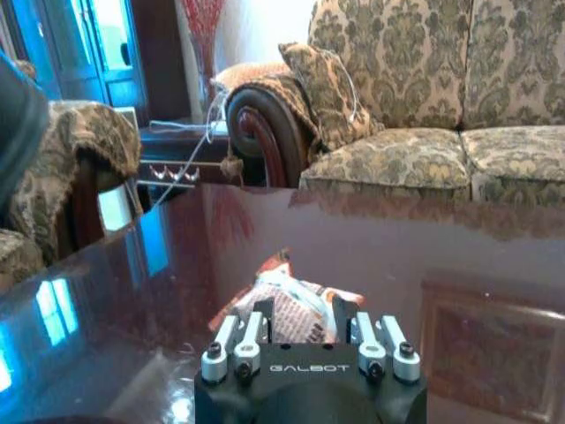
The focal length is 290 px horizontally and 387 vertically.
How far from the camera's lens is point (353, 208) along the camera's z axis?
48.1 cm

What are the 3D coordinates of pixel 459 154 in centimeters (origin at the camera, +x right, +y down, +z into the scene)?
(57.5, -15.8, 94.2)

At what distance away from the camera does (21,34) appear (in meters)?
2.029

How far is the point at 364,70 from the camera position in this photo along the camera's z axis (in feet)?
4.512

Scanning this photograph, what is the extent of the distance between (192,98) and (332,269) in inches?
88.83

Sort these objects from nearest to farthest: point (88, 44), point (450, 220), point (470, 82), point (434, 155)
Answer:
1. point (450, 220)
2. point (434, 155)
3. point (470, 82)
4. point (88, 44)

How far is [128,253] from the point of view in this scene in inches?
16.84

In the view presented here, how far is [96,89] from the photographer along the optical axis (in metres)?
2.138

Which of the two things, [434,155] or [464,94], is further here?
[464,94]

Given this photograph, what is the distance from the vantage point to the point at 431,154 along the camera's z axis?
2.927 feet

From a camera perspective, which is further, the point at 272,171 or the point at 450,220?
the point at 272,171

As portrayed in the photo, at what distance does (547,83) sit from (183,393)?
1.480 meters

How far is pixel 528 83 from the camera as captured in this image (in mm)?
1122

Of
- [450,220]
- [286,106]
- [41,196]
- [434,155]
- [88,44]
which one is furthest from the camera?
[88,44]

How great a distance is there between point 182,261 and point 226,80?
128.3cm

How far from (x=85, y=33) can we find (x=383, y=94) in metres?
2.106

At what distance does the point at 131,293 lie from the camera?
0.339 metres

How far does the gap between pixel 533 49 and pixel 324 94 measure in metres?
0.828

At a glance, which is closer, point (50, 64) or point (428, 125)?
point (428, 125)

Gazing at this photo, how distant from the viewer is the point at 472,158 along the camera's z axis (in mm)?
860

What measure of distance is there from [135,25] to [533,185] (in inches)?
85.42

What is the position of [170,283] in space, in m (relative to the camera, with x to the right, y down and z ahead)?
(-0.141, 0.061, 0.351)

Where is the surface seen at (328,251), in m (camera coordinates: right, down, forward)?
(0.057, 0.033, 0.378)
